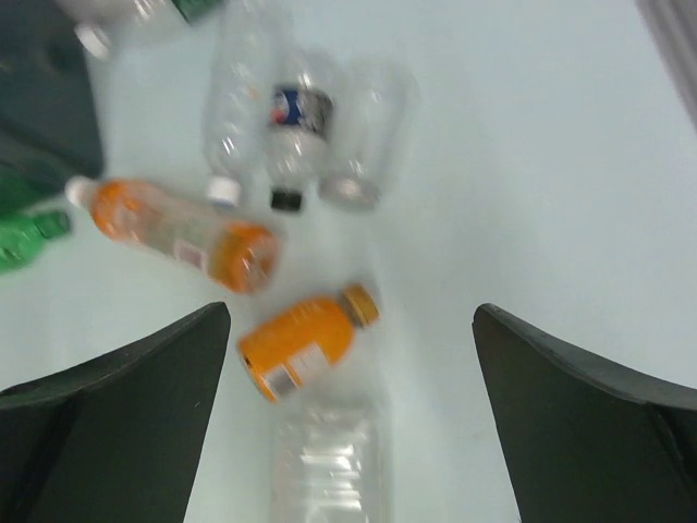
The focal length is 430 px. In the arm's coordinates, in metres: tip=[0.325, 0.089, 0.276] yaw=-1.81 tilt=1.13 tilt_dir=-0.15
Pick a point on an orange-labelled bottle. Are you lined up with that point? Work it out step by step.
Orange-labelled bottle: at (235, 251)
Going straight down, the gripper lands at: (404, 344)
Error right in the picture ≈ -0.134 m
Error up in the picture ≈ 0.076 m
Picture right, in the arm's axes = (cos(yaw), sin(yaw)) = (cos(-1.81), sin(-1.81)) = (-0.237, -0.972)
Picture up, in the arm's axes = (-sin(yaw), cos(yaw)) = (0.972, -0.237)
Move = error right × picture right + error up × picture up = -0.134 × (-0.237, -0.972) + 0.076 × (0.972, -0.237) = (0.106, 0.112) m
Goal = tip + move = (0.325, 0.089) + (0.106, 0.112) = (0.431, 0.201) m
Distance to move = √(0.106² + 0.112²) = 0.154 m
Lined up (within 0.02 m)? 0.154 ≥ 0.02, so no
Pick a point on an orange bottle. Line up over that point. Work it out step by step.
Orange bottle: at (306, 340)
Going straight down, the gripper lands at: (404, 344)
Error right in the picture ≈ -0.073 m
Error up in the picture ≈ 0.002 m
Picture right, in the arm's axes = (cos(yaw), sin(yaw)) = (cos(-1.81), sin(-1.81)) = (-0.237, -0.972)
Picture up, in the arm's axes = (-sin(yaw), cos(yaw)) = (0.972, -0.237)
Move = error right × picture right + error up × picture up = -0.073 × (-0.237, -0.972) + 0.002 × (0.972, -0.237) = (0.019, 0.070) m
Goal = tip + move = (0.325, 0.089) + (0.019, 0.070) = (0.344, 0.159) m
Distance to move = √(0.019² + 0.070²) = 0.073 m
Lined up to begin with (within 0.02 m)? 0.073 ≥ 0.02, so no
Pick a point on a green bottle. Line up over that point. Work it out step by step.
Green bottle: at (25, 234)
Going straight down, the gripper lands at: (404, 344)
Error right in the picture ≈ -0.382 m
Error up in the picture ≈ 0.115 m
Picture right, in the arm's axes = (cos(yaw), sin(yaw)) = (cos(-1.81), sin(-1.81)) = (-0.237, -0.972)
Picture up, in the arm's axes = (-sin(yaw), cos(yaw)) = (0.972, -0.237)
Move = error right × picture right + error up × picture up = -0.382 × (-0.237, -0.972) + 0.115 × (0.972, -0.237) = (0.202, 0.344) m
Goal = tip + move = (0.325, 0.089) + (0.202, 0.344) = (0.527, 0.433) m
Distance to move = √(0.202² + 0.344²) = 0.399 m
Lined up to begin with (within 0.02 m)? 0.399 ≥ 0.02, so no
